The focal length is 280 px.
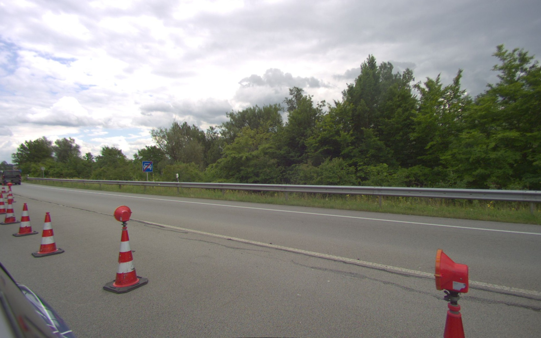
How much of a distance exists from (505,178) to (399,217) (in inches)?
337

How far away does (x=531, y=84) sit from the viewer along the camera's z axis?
1329 centimetres

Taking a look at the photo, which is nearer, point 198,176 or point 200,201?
point 200,201

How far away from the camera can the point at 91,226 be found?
7904 millimetres

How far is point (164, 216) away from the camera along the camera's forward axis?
364 inches

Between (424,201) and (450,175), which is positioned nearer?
(424,201)

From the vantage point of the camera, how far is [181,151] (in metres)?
47.9

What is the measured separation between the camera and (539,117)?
1202 cm

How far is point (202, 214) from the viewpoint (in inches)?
378

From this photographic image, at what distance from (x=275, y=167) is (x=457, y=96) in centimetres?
1207

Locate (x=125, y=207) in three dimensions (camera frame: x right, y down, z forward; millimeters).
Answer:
(-6023, 1628, 11996)

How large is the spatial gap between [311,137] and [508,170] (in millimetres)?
11585

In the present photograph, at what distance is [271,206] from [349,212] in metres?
3.12

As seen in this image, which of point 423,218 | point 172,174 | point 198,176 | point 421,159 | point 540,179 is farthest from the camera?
point 172,174

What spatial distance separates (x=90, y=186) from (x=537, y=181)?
30.6 metres

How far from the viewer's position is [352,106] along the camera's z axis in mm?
17043

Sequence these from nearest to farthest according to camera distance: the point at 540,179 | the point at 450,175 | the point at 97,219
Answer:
the point at 97,219 < the point at 540,179 < the point at 450,175

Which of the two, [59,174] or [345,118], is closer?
[345,118]

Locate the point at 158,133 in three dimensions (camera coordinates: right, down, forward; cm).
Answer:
(-1808, -563, 4729)

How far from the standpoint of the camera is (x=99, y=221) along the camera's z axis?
8.61 meters

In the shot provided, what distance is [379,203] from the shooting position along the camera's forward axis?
37.2ft

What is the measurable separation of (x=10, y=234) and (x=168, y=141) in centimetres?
4316

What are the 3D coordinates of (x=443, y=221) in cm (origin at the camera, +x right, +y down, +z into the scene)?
(472, 138, 749)
